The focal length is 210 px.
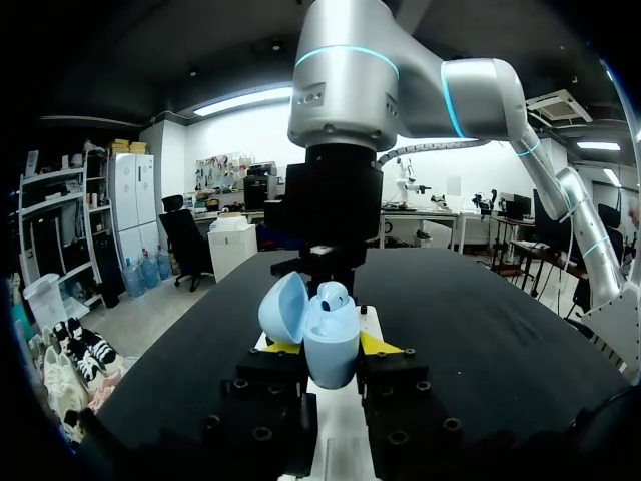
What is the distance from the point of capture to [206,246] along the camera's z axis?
206.5 centimetres

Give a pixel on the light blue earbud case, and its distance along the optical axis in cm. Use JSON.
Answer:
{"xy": [324, 329], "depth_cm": 8.5}

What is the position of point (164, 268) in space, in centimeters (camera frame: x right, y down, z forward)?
(-238.2, 21.8, 224.2)

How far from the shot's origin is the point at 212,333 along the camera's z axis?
0.856 ft

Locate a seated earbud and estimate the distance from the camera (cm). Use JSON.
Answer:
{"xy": [330, 293], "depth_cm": 10.6}

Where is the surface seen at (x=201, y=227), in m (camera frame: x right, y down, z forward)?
(-2.080, -0.382, 2.813)

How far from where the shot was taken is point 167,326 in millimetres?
1338

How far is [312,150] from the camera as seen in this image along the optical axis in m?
0.153

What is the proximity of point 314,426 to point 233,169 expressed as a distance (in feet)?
11.423

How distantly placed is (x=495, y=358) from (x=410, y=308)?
16.9 cm

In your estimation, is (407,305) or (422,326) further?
(407,305)

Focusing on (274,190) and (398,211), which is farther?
(274,190)

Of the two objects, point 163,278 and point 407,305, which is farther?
point 163,278

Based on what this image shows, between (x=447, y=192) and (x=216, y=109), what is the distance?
3667 mm

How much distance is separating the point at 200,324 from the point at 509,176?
428.8 centimetres

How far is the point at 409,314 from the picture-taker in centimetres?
31.4

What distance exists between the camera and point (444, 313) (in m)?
0.306

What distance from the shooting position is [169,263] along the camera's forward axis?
7.700 feet

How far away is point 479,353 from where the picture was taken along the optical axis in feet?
0.667
